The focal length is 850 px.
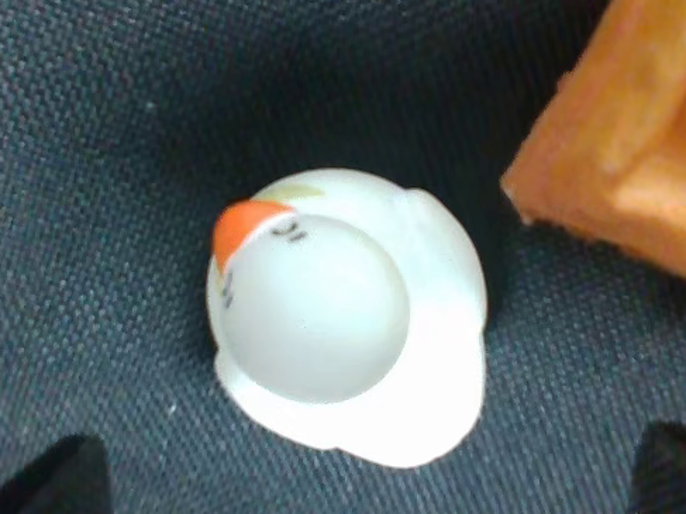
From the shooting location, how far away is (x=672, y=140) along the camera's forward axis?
11.7 centimetres

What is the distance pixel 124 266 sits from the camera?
0.147 metres

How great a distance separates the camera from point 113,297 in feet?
0.488

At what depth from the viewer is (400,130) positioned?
142mm

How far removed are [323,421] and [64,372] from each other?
4.9 centimetres

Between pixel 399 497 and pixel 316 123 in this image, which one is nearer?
pixel 316 123

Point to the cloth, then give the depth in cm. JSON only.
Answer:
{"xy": [31, 147], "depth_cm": 14.0}

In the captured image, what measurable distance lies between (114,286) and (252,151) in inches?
1.33

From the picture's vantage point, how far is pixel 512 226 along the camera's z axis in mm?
149

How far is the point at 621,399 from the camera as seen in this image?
160mm

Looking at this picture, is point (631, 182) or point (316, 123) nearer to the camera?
point (631, 182)

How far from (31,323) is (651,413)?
0.374 feet

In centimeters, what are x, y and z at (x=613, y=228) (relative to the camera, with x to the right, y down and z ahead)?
(3.8, -0.4, 12.3)

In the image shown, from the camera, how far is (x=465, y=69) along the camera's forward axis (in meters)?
0.140

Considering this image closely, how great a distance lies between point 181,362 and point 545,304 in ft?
0.217

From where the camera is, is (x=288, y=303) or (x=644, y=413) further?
(x=644, y=413)

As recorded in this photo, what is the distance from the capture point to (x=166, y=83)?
13.8 centimetres

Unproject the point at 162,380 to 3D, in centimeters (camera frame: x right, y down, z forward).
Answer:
(-3.2, 2.2, 15.4)
